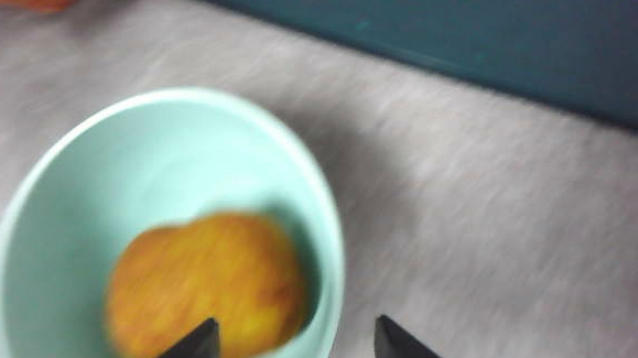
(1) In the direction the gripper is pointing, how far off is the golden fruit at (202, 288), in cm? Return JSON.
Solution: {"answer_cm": 3.9}
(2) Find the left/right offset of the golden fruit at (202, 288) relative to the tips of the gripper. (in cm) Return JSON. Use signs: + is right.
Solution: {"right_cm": -3.1}
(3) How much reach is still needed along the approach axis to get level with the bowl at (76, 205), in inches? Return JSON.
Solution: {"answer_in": 2.9}
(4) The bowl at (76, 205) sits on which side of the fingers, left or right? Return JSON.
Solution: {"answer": "left"}
